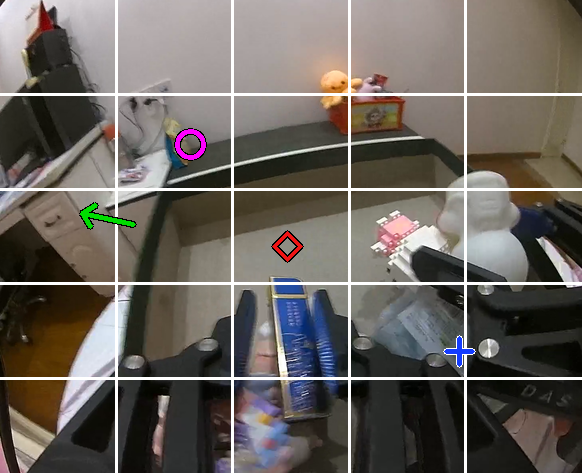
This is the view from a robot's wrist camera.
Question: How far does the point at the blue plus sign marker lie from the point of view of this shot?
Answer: About 96 mm.

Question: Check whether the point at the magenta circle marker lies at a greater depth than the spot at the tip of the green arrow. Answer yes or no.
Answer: Yes.

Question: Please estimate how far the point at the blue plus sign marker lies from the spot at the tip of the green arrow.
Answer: About 1017 mm.

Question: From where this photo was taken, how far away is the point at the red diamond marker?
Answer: About 199 mm.

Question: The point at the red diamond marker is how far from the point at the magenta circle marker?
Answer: About 1105 mm.

